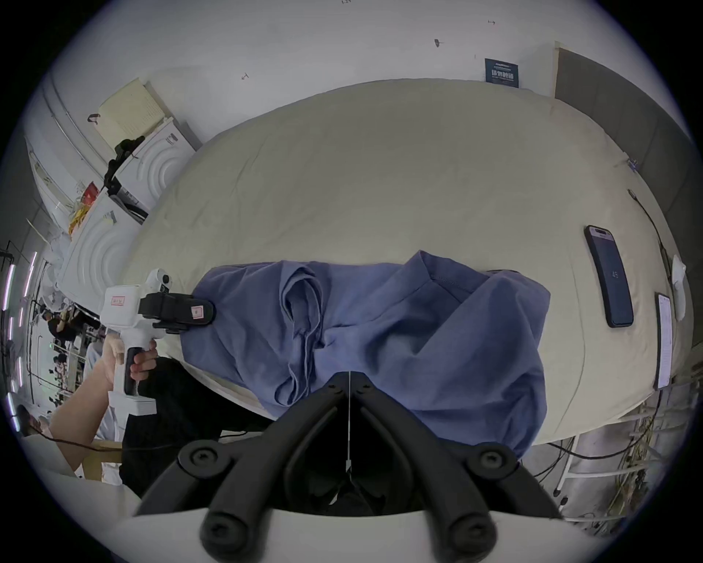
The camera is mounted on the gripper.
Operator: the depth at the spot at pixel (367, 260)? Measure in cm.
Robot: 23.6 cm
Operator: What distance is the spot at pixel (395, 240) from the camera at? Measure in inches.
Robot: 9.4 in
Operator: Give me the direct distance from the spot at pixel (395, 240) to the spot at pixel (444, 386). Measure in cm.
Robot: 16.8 cm
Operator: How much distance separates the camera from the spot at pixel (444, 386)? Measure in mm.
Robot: 118 mm
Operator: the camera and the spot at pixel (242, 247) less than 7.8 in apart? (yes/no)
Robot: no
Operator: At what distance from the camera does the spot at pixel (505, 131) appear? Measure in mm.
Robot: 277 mm
